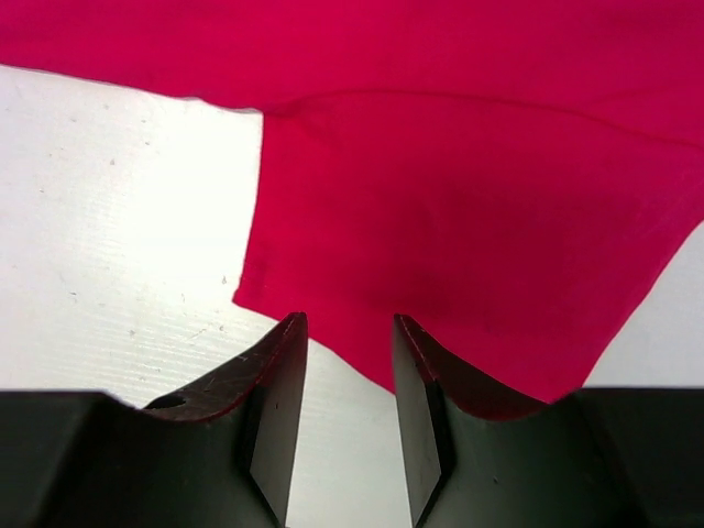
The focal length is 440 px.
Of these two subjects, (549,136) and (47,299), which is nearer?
(549,136)

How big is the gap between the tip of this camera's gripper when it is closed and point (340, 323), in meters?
0.07

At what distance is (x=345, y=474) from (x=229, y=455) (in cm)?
20.7

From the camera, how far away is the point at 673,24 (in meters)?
0.18

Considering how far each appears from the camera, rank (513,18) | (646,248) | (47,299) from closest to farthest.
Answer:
(513,18) → (646,248) → (47,299)

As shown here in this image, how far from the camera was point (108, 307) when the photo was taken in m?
0.22

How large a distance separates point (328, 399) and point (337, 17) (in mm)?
186

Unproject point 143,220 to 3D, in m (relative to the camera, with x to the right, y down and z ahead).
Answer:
(-0.101, -0.020, 0.212)

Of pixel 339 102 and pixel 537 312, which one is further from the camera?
pixel 537 312

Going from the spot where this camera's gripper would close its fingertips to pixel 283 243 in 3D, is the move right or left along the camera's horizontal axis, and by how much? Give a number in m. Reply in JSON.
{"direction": "left", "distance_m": 0.032}

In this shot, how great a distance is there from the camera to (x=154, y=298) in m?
0.22

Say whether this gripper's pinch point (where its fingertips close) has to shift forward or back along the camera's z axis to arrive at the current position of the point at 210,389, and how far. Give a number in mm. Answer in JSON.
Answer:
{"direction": "back", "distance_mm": 67}

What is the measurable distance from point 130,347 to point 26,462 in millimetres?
222

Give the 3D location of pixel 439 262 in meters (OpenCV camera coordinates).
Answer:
(0.044, 0.000, 0.210)

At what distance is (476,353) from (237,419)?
7.00 inches

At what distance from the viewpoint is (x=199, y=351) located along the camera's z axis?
229 millimetres

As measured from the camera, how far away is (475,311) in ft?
0.71

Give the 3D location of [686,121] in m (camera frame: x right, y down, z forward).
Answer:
(0.149, -0.062, 0.189)

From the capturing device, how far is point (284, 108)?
195mm

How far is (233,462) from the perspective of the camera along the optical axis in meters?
0.06

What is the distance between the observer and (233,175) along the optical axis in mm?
205

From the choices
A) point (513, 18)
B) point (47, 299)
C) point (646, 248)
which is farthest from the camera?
point (47, 299)

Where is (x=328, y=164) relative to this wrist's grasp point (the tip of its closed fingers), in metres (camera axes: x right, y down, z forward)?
(-0.009, -0.066, 0.052)

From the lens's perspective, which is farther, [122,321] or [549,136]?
[122,321]

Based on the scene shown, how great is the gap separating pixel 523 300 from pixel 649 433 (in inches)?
7.61

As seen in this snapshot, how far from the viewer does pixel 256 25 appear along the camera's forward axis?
0.19 meters

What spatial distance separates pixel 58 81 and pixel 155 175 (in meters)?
0.06
